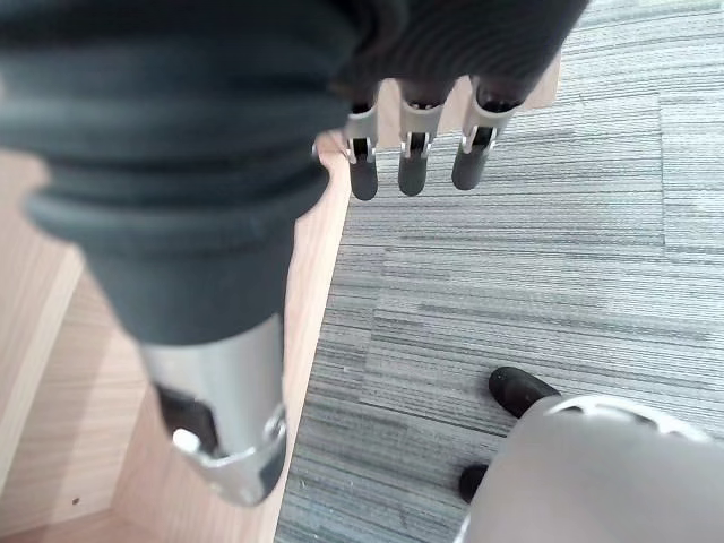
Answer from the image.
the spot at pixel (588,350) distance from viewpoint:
53 cm
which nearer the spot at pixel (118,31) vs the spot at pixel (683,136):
The spot at pixel (118,31)
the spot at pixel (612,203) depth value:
58 cm
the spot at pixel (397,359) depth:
62 cm
